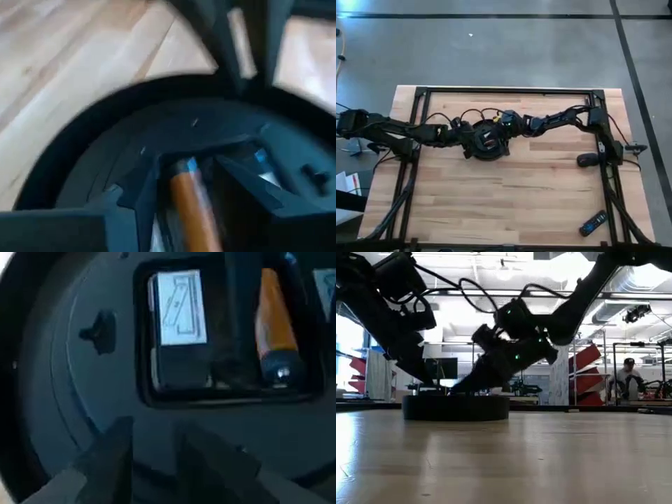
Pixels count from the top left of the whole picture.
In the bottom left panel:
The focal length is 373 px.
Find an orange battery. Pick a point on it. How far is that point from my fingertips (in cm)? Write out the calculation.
Where the fingertips would meet: pixel (152, 432), depth ≈ 11.0 cm
Orange battery: pixel (274, 318), depth ≈ 13.8 cm
Ahead = object depth - fingertip depth = 13.8 - 11.0 = 2.8 cm
Right of the fingertips ≈ 4.8 cm
Down from the fingertips ≈ -3.7 cm
Straight-line distance = sqrt(ahead^2 + right^2 + down^2) = sqrt(2.8^2 + 4.8^2 + (-3.7)^2) = 6.7 cm
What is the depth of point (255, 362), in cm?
14.0
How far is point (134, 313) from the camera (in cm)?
16.0
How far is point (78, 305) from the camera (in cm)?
16.6
